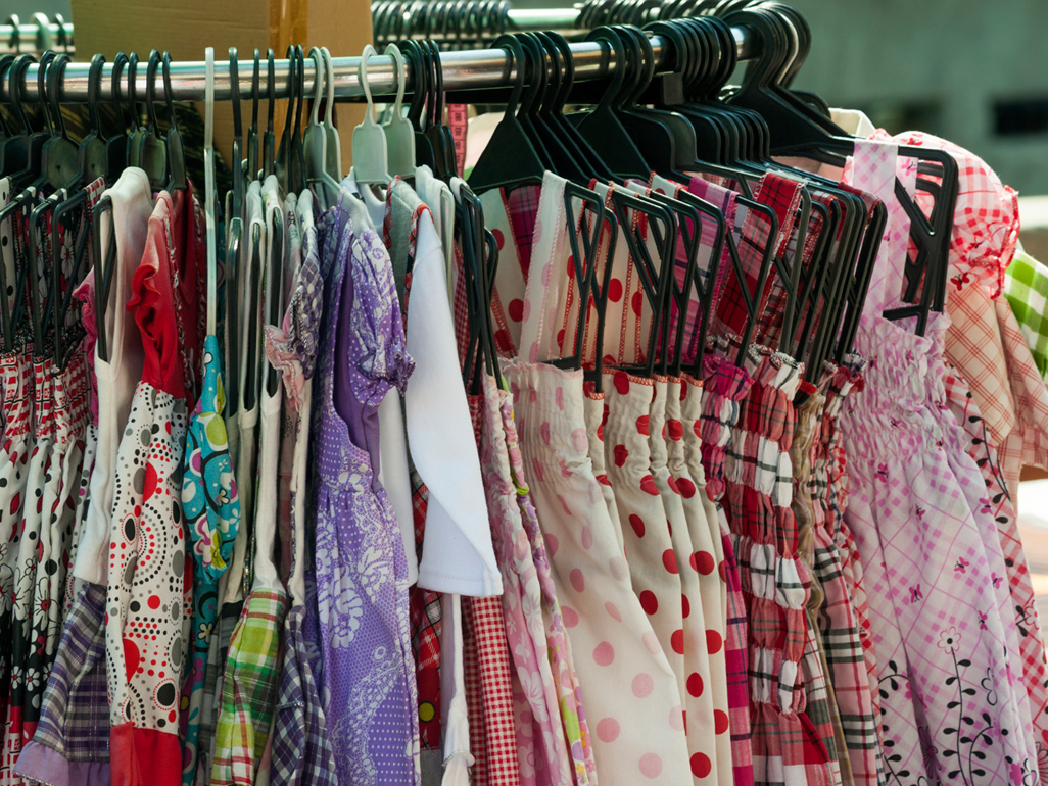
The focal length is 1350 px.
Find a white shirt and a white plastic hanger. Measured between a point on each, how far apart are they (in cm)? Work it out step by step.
White shirt: pixel (116, 365), depth ≈ 89.7 cm
White plastic hanger: pixel (209, 187), depth ≈ 94.9 cm
Offset across the image ≈ 13.7 cm
Depth offset = 94.9 − 89.7 = 5.2 cm
Straight-line distance = √(offset across the image² + depth offset²) = √(13.7² + 5.2²) = 14.7 cm
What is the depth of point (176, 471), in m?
0.903
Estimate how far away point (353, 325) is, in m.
0.885
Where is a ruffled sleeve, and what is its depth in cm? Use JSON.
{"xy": [376, 323], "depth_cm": 86.9}
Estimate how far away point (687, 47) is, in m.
1.147
